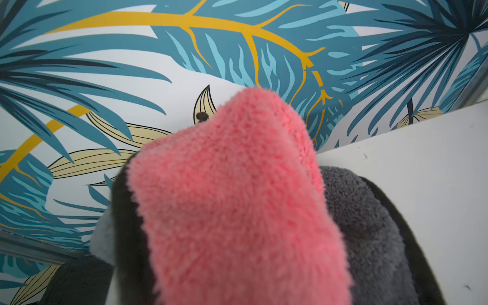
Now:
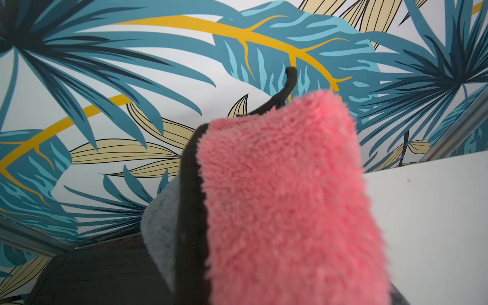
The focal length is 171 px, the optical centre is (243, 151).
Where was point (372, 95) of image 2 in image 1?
[356, 64]
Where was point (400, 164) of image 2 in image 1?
hidden
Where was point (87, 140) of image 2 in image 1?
[60, 154]
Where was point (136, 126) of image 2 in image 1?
[103, 135]
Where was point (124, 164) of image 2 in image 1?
[104, 173]
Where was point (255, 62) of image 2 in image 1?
[207, 49]
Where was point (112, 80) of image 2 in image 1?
[64, 92]
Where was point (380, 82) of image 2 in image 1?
[362, 48]
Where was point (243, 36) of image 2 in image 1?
[185, 23]
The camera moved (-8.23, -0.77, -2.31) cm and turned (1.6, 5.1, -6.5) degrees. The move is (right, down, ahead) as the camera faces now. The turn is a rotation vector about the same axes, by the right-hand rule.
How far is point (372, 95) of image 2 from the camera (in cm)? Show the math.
Same point in image 1: (356, 64)
Lens distortion: small, but non-square pixels can throw off triangulation
Depth by eye ≈ 38.2 cm
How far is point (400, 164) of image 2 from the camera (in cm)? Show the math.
Same point in image 1: hidden, so can't triangulate
Depth by eye ≈ 60.4 cm
